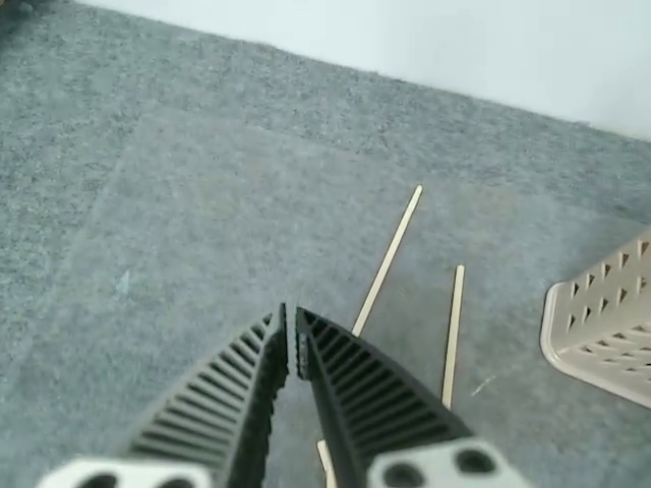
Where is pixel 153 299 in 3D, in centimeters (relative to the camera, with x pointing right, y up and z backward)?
(-11.5, -3.7, -30.9)

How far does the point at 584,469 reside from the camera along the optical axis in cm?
30.1

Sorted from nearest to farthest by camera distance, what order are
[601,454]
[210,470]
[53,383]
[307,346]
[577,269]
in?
1. [210,470]
2. [307,346]
3. [53,383]
4. [601,454]
5. [577,269]

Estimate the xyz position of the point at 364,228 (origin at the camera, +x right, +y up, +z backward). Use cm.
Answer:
(3.2, 1.3, -36.3)

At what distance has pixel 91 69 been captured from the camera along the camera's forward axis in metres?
0.40

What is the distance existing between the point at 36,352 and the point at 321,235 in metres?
0.20

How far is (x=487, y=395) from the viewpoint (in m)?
0.32

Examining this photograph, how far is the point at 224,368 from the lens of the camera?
100 mm

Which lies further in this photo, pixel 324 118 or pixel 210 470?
pixel 324 118

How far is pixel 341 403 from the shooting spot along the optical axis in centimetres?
9.2

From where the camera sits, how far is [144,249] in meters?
0.33

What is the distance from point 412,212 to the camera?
1.235 ft

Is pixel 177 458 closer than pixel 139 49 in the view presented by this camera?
Yes

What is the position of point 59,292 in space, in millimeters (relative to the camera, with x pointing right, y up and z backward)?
(-173, -31, -302)

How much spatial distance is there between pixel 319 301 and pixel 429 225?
0.12 meters

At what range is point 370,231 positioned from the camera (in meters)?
0.36

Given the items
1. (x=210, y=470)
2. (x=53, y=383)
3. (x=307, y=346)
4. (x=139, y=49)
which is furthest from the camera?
(x=139, y=49)

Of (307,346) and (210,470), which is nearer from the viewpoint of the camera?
(210,470)

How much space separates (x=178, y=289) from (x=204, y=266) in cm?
2.4

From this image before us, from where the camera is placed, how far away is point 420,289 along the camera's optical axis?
345 mm

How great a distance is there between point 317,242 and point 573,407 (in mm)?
213

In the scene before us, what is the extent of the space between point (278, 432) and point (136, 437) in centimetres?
21.6

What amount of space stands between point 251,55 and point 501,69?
9.17 inches
